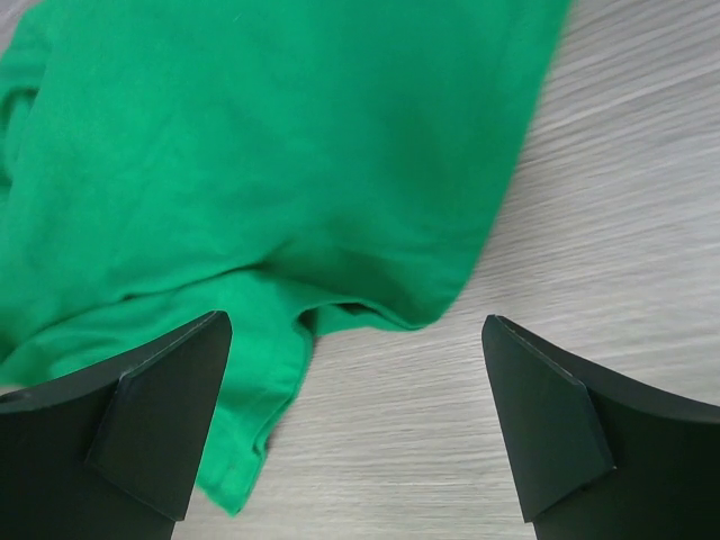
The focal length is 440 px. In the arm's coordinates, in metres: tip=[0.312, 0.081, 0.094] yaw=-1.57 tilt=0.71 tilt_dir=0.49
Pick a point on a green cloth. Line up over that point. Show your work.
Green cloth: pixel (290, 165)
Where the gripper would land: (414, 267)
Gap right in the image ~ -0.068 m
Gap up in the image ~ 0.048 m
Image right, in the arm's axes = (cos(yaw), sin(yaw)) = (cos(-1.57), sin(-1.57)) = (0.001, -1.000)
Image up, in the arm's axes = (-sin(yaw), cos(yaw)) = (1.000, 0.001)
Move = gap right * image right + gap up * image up = -0.068 * (0.001, -1.000) + 0.048 * (1.000, 0.001) = (0.048, 0.068) m
Goal = tip + move = (0.312, 0.081) + (0.048, 0.068) = (0.360, 0.149) m
Distance to move = sqrt(0.048**2 + 0.068**2) = 0.083 m
Lined up to begin with (within 0.02 m)? 0.083 >= 0.02, so no
